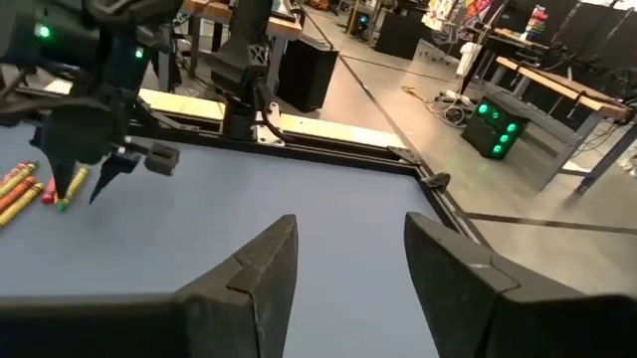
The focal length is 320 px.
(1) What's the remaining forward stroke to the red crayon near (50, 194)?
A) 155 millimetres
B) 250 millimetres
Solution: B
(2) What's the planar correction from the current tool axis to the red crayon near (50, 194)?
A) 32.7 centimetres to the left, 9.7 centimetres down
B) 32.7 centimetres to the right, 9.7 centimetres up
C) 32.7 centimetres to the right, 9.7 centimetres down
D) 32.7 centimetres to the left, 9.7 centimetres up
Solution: A
